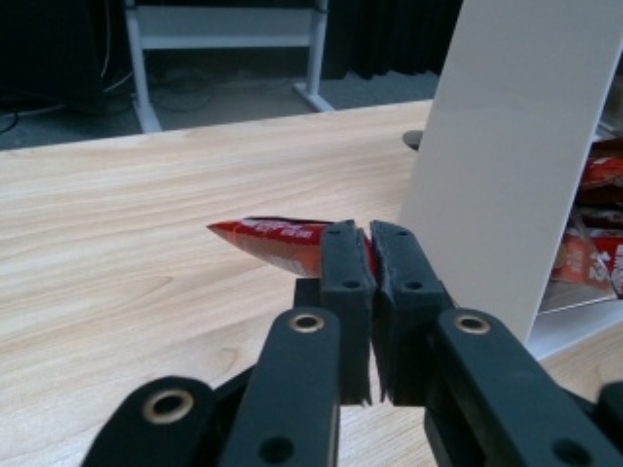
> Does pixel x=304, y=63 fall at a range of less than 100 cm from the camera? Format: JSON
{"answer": false}
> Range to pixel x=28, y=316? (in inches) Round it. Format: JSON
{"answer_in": 9}
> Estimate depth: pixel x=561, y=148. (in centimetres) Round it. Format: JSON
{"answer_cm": 18}
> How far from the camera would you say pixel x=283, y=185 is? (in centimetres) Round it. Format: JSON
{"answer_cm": 34}
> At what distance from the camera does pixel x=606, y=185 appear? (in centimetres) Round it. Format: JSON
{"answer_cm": 20}
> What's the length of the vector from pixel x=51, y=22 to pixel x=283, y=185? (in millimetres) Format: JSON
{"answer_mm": 1318}
